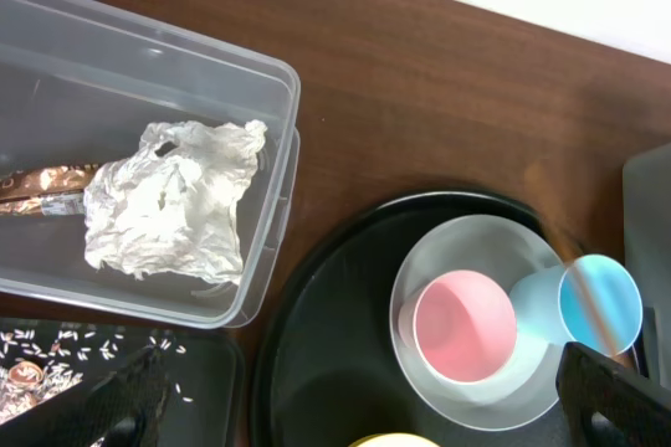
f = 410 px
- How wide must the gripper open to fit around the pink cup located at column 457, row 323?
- 7.4 centimetres
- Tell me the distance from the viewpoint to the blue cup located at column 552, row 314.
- 31.0 centimetres
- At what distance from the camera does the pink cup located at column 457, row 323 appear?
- 29.5 centimetres
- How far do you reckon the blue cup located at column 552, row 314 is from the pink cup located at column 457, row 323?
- 7.8 centimetres
